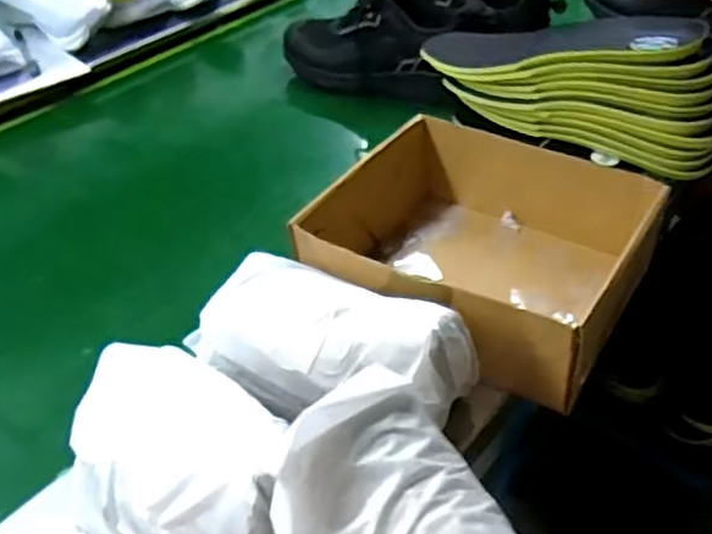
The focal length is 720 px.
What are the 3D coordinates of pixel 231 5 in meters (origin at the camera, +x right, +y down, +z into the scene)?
(-0.185, -0.410, 1.243)

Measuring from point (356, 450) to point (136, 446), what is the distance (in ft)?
0.696

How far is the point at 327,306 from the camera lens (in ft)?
1.700

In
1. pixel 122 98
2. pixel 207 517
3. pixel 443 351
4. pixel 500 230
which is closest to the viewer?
pixel 207 517

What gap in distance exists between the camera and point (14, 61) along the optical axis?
1023mm

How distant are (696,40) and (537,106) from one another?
15.1cm

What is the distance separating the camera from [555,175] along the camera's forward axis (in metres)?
0.689

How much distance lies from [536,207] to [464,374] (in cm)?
26.9

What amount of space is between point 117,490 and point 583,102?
0.500m

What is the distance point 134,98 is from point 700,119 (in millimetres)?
834

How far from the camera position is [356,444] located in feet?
1.021

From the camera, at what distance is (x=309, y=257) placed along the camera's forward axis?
2.003 ft

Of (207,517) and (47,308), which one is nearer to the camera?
(207,517)

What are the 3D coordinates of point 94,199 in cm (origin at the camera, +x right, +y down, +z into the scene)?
(-26.2, -6.5, 81.8)

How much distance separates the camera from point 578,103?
0.662 metres

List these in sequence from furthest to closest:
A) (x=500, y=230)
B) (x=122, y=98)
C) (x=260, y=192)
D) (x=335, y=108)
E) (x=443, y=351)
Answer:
(x=122, y=98) → (x=335, y=108) → (x=260, y=192) → (x=500, y=230) → (x=443, y=351)

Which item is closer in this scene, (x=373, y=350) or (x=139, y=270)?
(x=373, y=350)

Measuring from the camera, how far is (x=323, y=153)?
0.896m

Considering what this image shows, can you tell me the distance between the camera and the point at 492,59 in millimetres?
734

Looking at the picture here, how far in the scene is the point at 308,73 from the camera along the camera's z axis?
1.028 meters

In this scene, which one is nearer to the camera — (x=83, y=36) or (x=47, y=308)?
(x=47, y=308)

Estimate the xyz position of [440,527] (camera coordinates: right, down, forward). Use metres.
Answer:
(0.036, 0.110, 0.294)

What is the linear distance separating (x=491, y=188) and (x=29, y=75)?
26.52 inches
